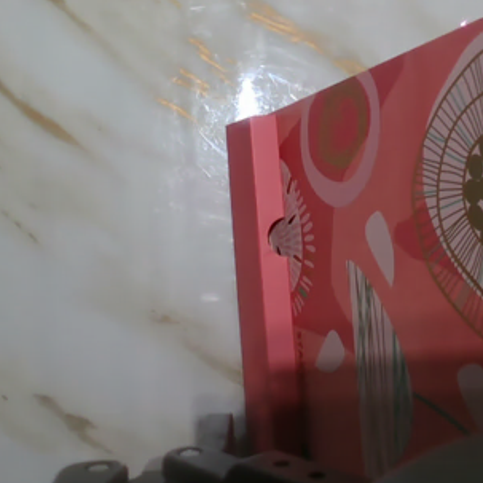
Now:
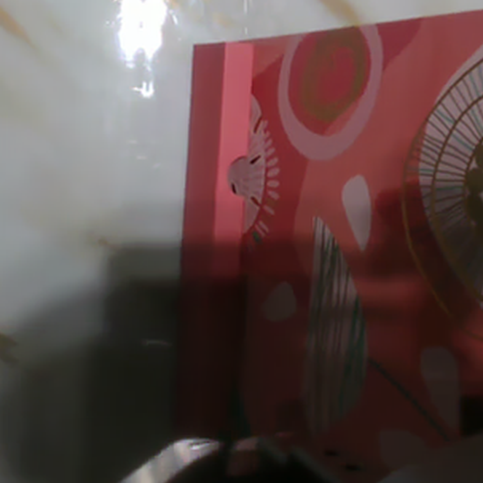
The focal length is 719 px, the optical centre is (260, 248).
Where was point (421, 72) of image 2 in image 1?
[411, 102]
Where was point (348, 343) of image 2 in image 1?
[393, 379]
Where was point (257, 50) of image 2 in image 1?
[279, 118]
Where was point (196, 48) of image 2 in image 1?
[228, 128]
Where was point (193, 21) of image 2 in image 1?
[222, 105]
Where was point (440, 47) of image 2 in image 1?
[423, 75]
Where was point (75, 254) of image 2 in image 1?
[141, 333]
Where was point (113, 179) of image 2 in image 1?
[168, 258]
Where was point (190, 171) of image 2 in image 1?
[236, 241]
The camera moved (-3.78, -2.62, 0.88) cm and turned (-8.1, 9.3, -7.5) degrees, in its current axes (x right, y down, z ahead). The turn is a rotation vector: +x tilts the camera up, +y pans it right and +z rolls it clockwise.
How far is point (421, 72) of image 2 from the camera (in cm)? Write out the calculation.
Same point in image 1: (411, 102)
Lens distortion: small
Corrected for the turn = (411, 102) rotated by (8.1, -9.3, 7.5) degrees = (320, 11)
Shift in x = 320 − 421 = -101 px
Pixels from centre = 320 − 260 = 60 px
Depth = (focal length × move right − pixels from centre × move ahead) ÷ shift = (719 × (-3.78) − 60 × 0.88) ÷ (-101) = (-2717.82 − 52.8) ÷ (-101) = -2770.62 ÷ (-101) = 27.4 cm
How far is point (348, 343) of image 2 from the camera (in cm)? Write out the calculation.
Same point in image 1: (393, 379)
Lens distortion: small
Corrected for the turn = (393, 379) rotated by (8.1, -9.3, 7.5) degrees = (263, 283)
Shift in x = 263 − 348 = -85 px
Pixels from centre = 263 − 260 = 3 px
Depth = (focal length × move right − pixels from centre × move ahead) ÷ shift = (719 × (-3.78) − 3 × 0.88) ÷ (-85) = (-2717.82 − 2.64) ÷ (-85) = -2720.46 ÷ (-85) = 32.0 cm
